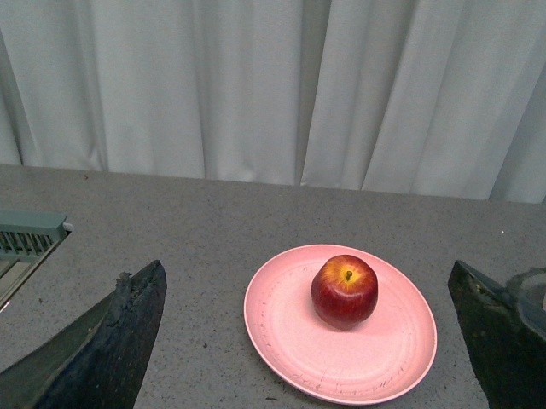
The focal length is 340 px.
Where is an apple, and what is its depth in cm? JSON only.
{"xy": [343, 291], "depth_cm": 37.8}
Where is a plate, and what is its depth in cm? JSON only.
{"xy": [290, 341], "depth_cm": 39.5}
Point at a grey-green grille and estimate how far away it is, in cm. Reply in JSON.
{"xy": [26, 235], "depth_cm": 57.9}
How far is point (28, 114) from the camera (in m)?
0.660
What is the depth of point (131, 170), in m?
0.735
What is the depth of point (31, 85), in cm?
62.8
